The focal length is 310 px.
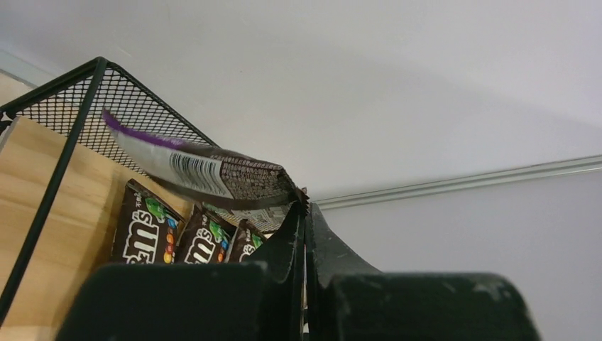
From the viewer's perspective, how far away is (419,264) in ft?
2.819

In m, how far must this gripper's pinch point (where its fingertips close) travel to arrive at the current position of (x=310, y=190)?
0.738

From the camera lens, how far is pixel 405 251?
88.4 cm

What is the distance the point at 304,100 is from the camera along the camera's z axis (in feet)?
1.528

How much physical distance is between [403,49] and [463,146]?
1.253 ft

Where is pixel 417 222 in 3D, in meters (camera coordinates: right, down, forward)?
(0.327, 0.150, 0.896)

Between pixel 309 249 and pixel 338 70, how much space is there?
354mm

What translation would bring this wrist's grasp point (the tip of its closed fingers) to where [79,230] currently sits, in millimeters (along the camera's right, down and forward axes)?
(-154, 21, 57)

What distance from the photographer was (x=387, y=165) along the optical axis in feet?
2.456

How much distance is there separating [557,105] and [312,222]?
2.009 feet

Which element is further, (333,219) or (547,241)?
(333,219)

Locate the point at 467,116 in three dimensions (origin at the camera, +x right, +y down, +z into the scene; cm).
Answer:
(28.9, -9.8, 54.6)

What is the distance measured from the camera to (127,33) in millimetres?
323

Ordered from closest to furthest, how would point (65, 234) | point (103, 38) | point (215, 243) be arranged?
point (65, 234), point (215, 243), point (103, 38)

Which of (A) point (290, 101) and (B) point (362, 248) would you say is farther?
(B) point (362, 248)

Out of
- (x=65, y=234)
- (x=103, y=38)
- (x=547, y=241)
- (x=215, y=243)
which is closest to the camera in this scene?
(x=65, y=234)

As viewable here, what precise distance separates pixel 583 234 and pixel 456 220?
28.1cm

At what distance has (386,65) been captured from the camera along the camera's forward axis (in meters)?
0.405

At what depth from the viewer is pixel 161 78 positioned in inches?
15.47

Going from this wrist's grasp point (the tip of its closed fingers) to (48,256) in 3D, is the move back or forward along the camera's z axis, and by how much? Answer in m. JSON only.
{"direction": "forward", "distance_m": 0.037}

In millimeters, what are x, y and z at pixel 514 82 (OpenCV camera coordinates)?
(315, -133, 458)

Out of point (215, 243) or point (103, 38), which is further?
point (103, 38)

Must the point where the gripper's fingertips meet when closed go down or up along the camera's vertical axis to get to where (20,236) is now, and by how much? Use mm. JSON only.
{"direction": "down", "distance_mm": 19}

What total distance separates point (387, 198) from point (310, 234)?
34.34 inches

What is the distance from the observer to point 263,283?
0.108 ft

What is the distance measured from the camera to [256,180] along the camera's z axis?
0.454 ft

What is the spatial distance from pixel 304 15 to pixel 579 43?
1.168 feet
